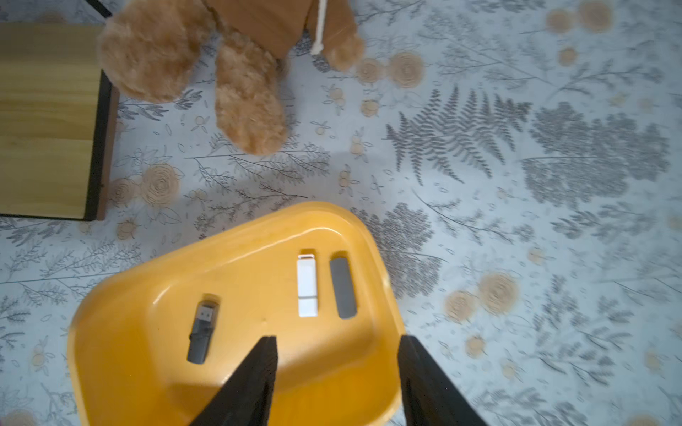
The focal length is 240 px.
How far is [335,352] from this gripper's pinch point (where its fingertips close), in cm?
16.0

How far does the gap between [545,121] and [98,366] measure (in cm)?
46.8

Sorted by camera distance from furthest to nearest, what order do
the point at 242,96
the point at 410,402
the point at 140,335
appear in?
the point at 140,335 > the point at 242,96 > the point at 410,402

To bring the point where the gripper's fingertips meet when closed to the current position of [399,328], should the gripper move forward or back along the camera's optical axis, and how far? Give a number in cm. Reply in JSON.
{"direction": "forward", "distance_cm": 8.0}

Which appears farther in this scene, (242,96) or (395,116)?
(395,116)

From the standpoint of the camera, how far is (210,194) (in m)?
0.253

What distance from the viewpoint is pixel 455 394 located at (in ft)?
0.213

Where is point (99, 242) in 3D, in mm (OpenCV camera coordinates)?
(-252, 30, 252)

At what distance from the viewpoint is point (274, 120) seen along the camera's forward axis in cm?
21.2

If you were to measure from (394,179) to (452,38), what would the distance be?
0.531ft

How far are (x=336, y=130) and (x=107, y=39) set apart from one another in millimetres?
196

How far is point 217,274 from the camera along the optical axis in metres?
0.244

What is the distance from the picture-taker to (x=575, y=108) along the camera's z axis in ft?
0.838

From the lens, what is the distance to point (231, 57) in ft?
0.687

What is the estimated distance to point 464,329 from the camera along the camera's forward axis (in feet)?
0.783

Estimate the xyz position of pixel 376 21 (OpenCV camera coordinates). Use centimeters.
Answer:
(4.3, -19.8, 26.5)

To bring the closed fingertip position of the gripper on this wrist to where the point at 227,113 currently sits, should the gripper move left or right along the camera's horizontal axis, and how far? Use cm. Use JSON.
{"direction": "left", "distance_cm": 9.6}

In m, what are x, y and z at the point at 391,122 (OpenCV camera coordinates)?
(0.058, -0.090, 0.257)

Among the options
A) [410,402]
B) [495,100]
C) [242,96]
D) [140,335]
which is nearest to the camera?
[410,402]

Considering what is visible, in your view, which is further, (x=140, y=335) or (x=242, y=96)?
(x=140, y=335)

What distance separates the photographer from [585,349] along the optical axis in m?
0.236

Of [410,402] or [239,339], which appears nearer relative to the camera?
[410,402]

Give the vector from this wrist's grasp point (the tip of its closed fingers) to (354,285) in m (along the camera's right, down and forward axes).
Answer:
(0.016, 0.018, 0.145)

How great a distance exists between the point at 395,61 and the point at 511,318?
0.277 meters

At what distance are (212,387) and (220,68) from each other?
0.923 ft

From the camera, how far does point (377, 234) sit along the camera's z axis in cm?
24.7

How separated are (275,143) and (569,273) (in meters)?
0.317
